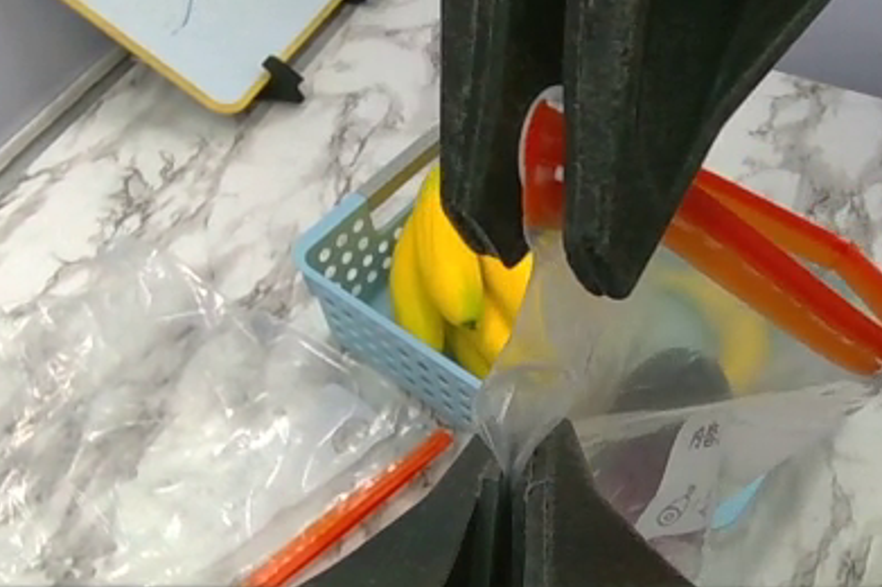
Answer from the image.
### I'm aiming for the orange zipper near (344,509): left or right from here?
left

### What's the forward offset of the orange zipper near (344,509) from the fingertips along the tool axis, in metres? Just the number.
0.163

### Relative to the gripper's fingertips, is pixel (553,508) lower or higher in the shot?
lower

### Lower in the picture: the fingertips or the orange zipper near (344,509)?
the orange zipper near (344,509)

